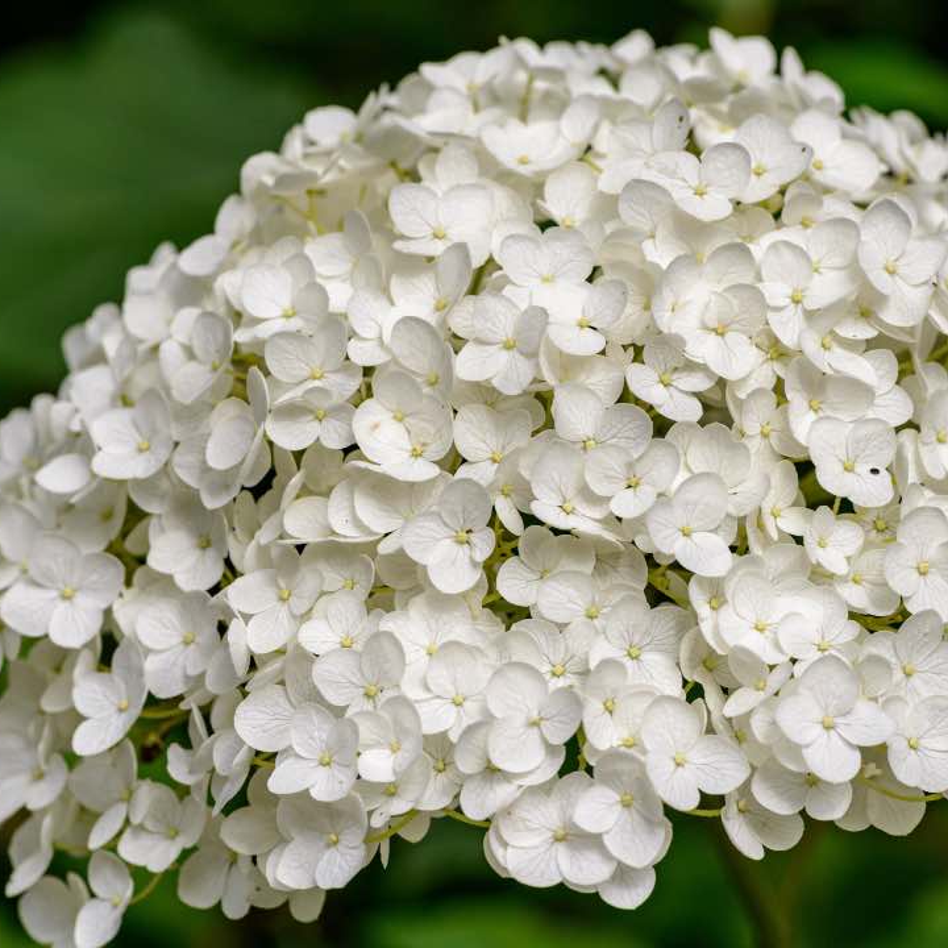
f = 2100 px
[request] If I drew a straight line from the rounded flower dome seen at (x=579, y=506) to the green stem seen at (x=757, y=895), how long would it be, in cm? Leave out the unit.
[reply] 8.4
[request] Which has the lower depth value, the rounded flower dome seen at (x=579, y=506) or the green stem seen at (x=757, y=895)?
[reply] rounded flower dome
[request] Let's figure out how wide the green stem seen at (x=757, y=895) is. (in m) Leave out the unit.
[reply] 0.005
